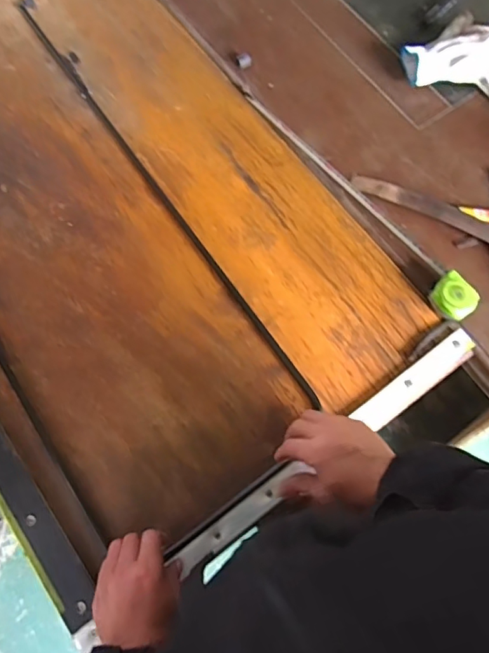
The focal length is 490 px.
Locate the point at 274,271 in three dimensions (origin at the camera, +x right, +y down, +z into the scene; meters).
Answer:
(0.043, -0.083, 0.735)

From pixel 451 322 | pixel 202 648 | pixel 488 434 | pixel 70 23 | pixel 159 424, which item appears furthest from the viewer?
pixel 488 434

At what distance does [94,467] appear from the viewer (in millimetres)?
635

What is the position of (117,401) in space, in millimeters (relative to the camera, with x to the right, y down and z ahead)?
(-176, 103, 663)

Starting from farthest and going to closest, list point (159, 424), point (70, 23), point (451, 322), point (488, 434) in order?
point (488, 434)
point (70, 23)
point (451, 322)
point (159, 424)

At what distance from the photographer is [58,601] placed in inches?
23.13

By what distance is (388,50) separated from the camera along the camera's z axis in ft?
2.835

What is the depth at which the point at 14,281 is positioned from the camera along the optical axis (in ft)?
2.271

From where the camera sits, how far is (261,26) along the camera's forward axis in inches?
33.75

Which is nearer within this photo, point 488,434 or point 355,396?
point 355,396

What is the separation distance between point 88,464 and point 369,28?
0.876 metres

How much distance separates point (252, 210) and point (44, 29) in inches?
19.81

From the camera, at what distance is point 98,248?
72.1 centimetres

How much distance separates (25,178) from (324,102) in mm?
504

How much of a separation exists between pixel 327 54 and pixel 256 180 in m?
0.275

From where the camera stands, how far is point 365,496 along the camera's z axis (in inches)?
21.82

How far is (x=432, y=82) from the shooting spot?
84.5 cm

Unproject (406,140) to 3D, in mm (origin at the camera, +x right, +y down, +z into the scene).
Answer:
(264, -307, 817)

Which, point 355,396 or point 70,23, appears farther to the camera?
point 70,23

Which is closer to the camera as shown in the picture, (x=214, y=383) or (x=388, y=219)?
(x=214, y=383)

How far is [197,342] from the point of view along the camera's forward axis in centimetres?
69.7

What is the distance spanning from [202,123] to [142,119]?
99 mm

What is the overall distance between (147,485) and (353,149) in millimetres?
604
